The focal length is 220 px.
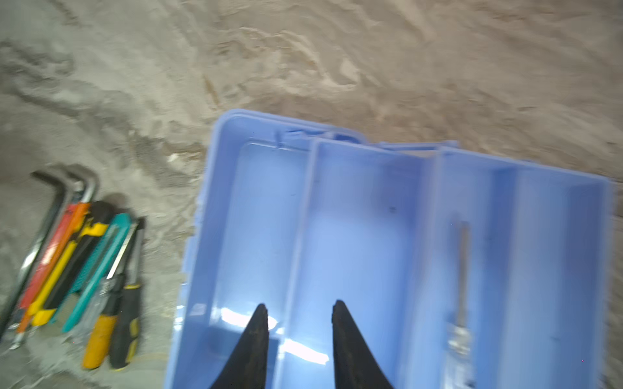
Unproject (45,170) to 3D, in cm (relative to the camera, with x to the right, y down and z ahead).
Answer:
(-32.3, -2.6, 27.9)

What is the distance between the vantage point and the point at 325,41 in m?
0.292

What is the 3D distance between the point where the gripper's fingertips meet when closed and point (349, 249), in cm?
11.1

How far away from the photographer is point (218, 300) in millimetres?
265

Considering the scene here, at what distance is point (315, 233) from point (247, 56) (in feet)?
0.783

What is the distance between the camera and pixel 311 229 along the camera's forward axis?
0.196 metres

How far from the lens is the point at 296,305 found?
191mm

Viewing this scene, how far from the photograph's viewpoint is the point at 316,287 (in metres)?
0.192

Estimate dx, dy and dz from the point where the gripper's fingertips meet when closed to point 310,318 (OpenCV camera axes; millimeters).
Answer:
(13, 55, 96)

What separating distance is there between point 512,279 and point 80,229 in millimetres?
427

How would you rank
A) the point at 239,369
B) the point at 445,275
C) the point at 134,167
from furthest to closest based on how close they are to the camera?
the point at 134,167
the point at 445,275
the point at 239,369

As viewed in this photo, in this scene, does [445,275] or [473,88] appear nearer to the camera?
[445,275]

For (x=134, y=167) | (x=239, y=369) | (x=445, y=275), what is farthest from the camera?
(x=134, y=167)

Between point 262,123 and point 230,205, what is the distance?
109mm

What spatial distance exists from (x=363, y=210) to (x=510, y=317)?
12.8 centimetres

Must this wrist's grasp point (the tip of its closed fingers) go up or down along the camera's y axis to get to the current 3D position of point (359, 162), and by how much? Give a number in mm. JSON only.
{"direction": "up", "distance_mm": 75}

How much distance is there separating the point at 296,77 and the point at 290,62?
0.021 m

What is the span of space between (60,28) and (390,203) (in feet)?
1.532

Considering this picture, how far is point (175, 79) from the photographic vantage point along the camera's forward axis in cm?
28.7

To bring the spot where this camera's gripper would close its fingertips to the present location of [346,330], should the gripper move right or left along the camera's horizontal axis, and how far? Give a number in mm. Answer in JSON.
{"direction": "right", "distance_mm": 18}

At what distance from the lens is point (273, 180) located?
27.5 cm

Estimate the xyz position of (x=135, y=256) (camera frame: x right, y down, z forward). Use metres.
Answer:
(-0.201, 0.077, 0.272)

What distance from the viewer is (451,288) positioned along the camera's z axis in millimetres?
160

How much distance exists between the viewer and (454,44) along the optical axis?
292 millimetres

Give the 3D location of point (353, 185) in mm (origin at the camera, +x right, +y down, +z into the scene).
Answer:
(52, -5, 199)

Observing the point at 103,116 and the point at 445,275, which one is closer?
the point at 445,275

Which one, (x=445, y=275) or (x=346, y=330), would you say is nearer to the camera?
(x=346, y=330)
